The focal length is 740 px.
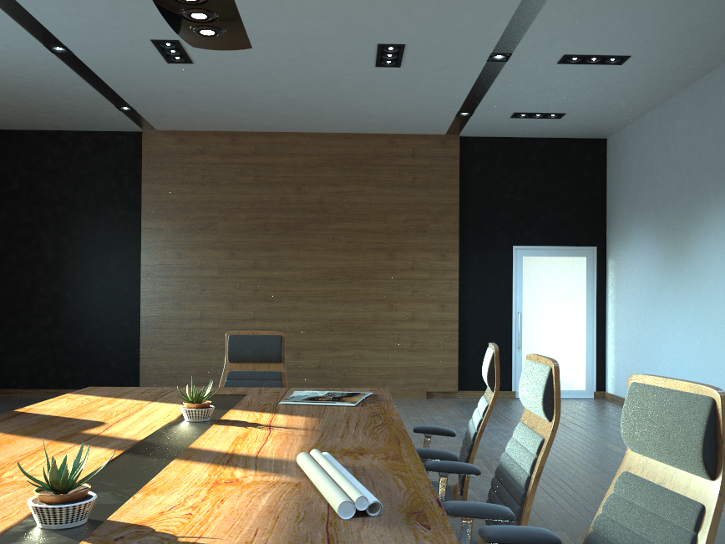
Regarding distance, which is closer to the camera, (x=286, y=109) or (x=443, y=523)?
(x=443, y=523)

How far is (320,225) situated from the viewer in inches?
409

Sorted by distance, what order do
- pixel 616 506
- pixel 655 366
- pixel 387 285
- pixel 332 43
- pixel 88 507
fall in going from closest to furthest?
pixel 88 507, pixel 616 506, pixel 332 43, pixel 655 366, pixel 387 285

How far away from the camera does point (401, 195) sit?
34.2 feet

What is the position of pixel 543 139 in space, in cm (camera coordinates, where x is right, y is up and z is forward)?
(258, 189, 1060)

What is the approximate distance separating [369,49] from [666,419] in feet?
19.3

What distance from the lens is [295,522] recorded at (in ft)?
5.50

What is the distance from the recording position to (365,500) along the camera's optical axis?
1.72 m

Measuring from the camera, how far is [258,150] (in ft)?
34.2

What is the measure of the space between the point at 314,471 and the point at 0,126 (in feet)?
32.5

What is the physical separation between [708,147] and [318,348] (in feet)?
18.0

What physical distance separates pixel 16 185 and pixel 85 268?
150 centimetres

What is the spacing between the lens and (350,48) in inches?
277

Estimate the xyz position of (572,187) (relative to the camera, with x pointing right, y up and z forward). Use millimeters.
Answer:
(2999, 1203, 10579)

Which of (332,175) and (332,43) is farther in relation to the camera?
(332,175)

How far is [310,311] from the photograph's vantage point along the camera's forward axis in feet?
33.9

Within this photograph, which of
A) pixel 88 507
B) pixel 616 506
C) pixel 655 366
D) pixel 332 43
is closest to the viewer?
pixel 88 507

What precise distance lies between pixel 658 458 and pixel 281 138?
912 cm

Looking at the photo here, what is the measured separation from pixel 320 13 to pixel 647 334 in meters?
5.58

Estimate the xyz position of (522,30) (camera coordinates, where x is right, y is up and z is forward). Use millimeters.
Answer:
(1403, 2114, 6553)

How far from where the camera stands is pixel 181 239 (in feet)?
33.9

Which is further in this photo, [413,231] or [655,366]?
[413,231]

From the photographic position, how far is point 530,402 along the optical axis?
258 centimetres
